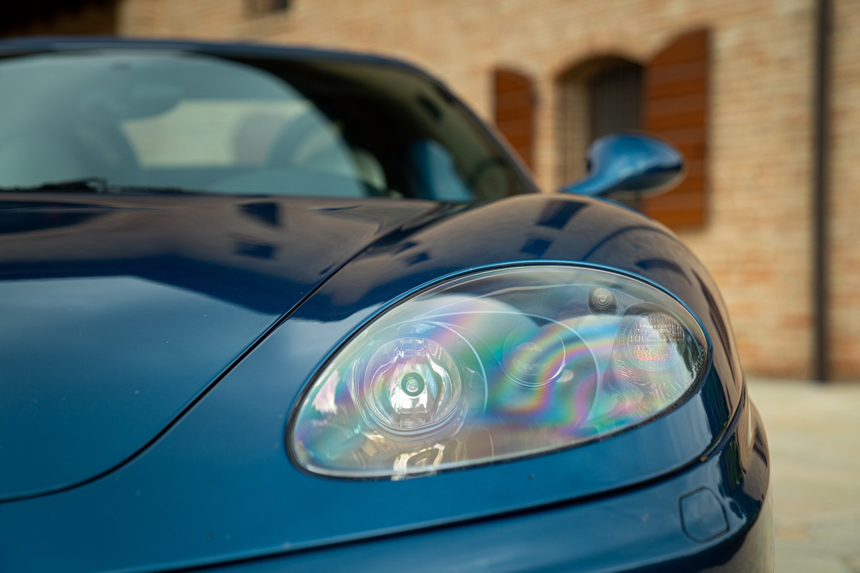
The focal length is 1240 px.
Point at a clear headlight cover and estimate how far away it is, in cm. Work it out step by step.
Position in the image: (498, 371)
Edges: (292, 426), (697, 326)
Span in pixels = √((697 - 292)² + (426 - 326)²) = 417 px
Real span ≈ 52.7 cm
Distance from the camera = focal length × real span / span in pixels = 1240 × 52.7 / 417 = 156.7 cm
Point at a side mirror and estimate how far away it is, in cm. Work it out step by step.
Position in the image: (630, 167)
Edges: (561, 189), (683, 160)
Span in pixels = √((683 - 561)² + (189 - 160)²) = 125 px
Real span ≈ 24.9 cm
Distance from the camera = focal length × real span / span in pixels = 1240 × 24.9 / 125 = 247.0 cm
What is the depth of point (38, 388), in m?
1.52
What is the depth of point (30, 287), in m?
1.60
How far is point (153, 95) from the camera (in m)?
2.53
